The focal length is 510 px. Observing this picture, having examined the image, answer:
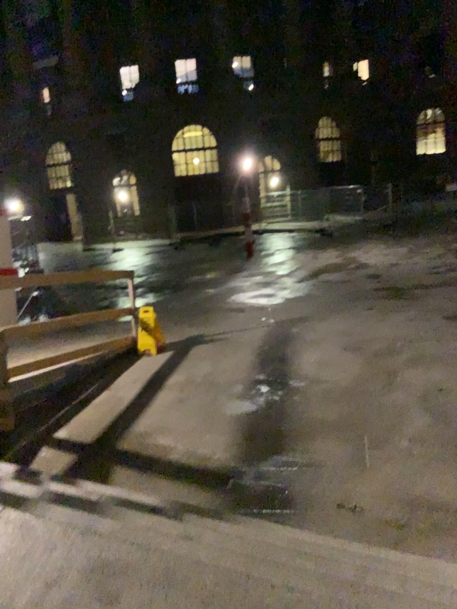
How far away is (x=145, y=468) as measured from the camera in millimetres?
4074

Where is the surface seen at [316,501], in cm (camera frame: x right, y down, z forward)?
(60, 138, 346)

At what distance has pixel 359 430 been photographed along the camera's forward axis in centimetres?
439

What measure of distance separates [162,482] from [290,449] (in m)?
1.09

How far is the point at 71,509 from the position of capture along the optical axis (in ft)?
8.58

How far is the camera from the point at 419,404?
478cm

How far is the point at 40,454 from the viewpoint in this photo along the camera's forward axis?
4.42 meters

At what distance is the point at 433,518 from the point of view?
3201 millimetres

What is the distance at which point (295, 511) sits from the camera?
3340mm

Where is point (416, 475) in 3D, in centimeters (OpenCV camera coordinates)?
(135, 127, 365)

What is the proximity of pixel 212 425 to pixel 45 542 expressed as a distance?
272cm

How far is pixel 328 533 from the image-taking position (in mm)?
3102

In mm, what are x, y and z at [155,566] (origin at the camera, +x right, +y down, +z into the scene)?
(-267, 986, 1876)

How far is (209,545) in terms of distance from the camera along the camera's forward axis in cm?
223
